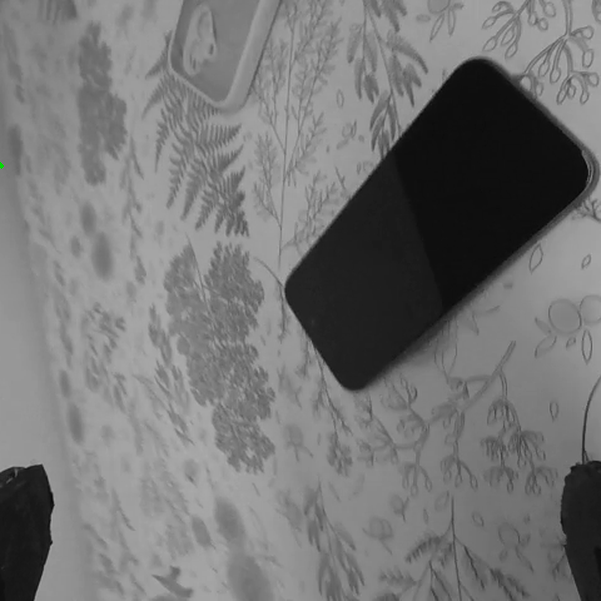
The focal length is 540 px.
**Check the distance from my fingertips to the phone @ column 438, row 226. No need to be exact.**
Something like 15cm.

